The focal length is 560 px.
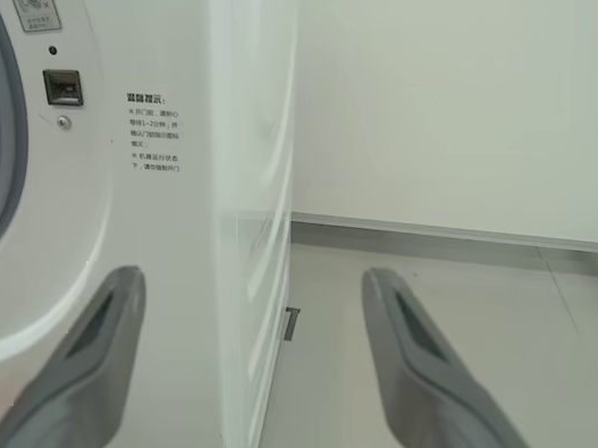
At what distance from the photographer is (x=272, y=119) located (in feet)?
1.625

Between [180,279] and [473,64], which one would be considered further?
[473,64]

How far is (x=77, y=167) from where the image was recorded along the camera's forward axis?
0.335 m

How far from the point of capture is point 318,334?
0.848 m

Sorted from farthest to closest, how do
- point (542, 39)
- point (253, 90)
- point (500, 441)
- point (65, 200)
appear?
point (542, 39) > point (253, 90) > point (65, 200) > point (500, 441)

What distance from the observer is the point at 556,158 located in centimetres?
92.9

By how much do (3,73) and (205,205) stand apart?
0.142 metres

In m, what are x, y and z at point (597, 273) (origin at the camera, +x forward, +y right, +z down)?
(1.051, 0.529, 0.090)

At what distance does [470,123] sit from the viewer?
2.993 feet

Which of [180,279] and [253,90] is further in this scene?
[253,90]

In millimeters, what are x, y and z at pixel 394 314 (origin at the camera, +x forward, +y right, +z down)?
(92, 15, 15)

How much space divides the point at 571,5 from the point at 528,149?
0.218 metres

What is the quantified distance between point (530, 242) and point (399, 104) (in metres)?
0.342

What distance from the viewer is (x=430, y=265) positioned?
104.0 centimetres

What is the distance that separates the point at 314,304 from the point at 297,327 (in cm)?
6.3

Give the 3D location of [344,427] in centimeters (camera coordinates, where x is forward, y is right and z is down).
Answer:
(69.7, 5.6, 25.3)

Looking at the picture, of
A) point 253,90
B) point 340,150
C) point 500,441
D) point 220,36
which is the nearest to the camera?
point 500,441

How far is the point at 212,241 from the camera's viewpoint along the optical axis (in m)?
0.335

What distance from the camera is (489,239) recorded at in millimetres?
1019

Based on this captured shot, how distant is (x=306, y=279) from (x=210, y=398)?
0.573 metres

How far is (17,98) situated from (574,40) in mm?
781

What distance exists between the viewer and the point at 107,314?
0.087 metres

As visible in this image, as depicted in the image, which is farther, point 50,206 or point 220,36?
point 50,206
